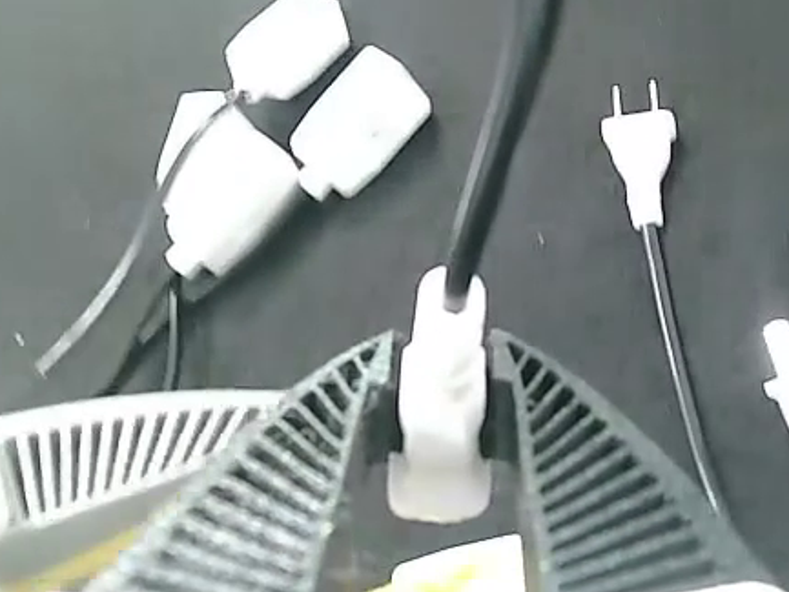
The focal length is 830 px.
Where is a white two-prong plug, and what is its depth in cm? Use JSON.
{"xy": [440, 432], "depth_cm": 11.9}
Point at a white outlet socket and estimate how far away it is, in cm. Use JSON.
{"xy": [463, 589], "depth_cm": 13.3}
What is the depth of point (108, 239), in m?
0.343
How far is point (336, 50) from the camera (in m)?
0.350
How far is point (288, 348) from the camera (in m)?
0.287
